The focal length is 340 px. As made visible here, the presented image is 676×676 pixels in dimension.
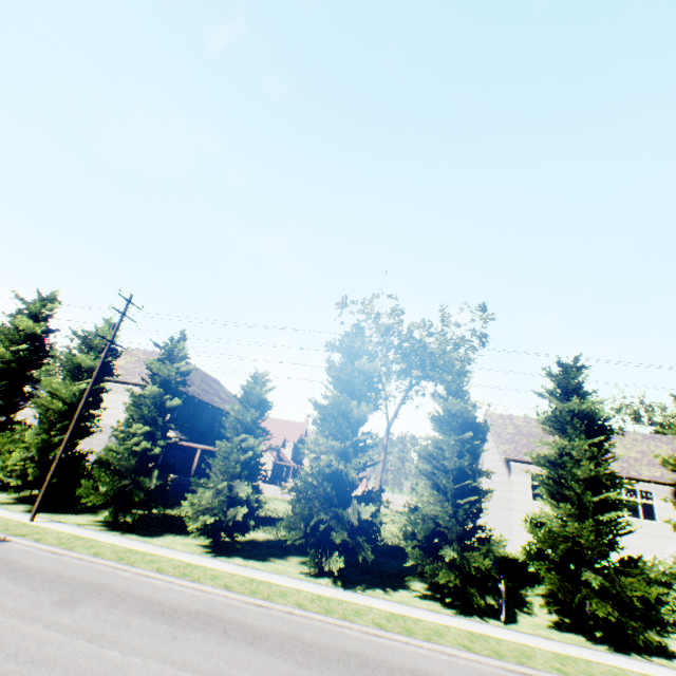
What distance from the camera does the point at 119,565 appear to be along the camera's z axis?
476 inches

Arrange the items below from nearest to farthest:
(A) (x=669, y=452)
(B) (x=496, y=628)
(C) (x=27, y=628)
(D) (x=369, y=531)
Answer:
(C) (x=27, y=628), (B) (x=496, y=628), (D) (x=369, y=531), (A) (x=669, y=452)

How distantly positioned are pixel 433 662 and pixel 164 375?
17411 millimetres

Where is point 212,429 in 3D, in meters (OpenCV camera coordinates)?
(-13.05, 9.53, 35.25)

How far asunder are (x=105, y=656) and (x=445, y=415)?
46.5 ft

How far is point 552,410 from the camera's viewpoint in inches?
641

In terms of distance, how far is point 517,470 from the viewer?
24547mm

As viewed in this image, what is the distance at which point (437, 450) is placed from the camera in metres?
15.8

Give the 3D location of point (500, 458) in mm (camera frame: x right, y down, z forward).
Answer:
(13109, 9778, 27328)

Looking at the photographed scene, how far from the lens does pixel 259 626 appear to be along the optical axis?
9617 millimetres

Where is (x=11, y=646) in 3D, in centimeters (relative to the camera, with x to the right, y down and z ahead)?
(-670, 633, 693)

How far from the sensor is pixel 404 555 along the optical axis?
63.8 feet

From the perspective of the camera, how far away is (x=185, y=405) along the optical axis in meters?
28.1

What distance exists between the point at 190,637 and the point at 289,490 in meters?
8.30

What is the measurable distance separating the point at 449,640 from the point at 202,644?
754 cm

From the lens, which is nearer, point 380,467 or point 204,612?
point 204,612

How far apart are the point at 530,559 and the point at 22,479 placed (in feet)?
81.7

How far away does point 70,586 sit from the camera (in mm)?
10000

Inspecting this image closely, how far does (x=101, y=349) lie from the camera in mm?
21781

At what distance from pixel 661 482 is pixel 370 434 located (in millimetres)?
22012

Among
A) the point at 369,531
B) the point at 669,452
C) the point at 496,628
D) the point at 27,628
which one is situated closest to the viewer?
the point at 27,628
